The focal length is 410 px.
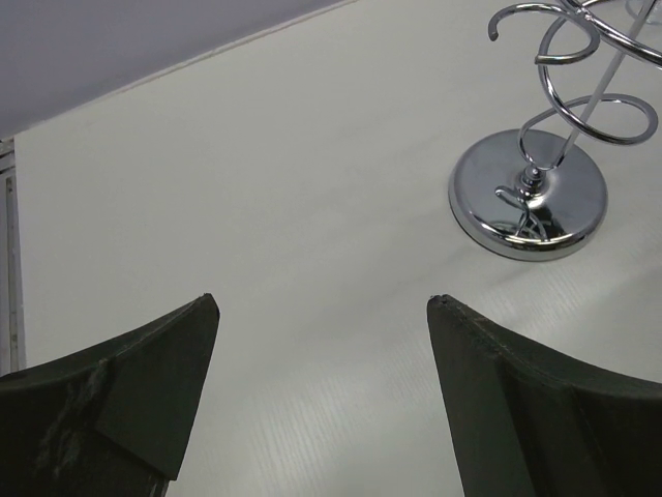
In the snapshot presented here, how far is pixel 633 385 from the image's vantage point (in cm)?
6.4

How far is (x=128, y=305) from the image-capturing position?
0.41 meters

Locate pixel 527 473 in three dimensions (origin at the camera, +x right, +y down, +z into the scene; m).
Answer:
(0.034, 0.039, 0.071)

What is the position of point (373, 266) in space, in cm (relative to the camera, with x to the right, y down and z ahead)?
(3.9, 1.3, 39.7)

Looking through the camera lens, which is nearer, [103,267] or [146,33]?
[103,267]

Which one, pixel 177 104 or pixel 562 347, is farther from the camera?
pixel 177 104

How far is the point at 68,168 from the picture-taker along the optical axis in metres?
0.51

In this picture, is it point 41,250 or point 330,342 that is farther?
point 41,250

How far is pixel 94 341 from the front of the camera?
398 mm

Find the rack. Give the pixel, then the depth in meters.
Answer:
(528, 193), 0.385 meters

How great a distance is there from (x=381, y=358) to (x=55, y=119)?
0.54 m

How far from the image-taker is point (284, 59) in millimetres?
546

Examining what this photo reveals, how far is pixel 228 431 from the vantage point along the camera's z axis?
13.64 inches

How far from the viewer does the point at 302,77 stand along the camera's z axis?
1.726 ft

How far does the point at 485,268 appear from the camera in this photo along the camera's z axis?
0.38 metres

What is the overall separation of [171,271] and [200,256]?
34 millimetres

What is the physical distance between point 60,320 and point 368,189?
348 millimetres

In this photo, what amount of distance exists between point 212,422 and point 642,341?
14.69 inches
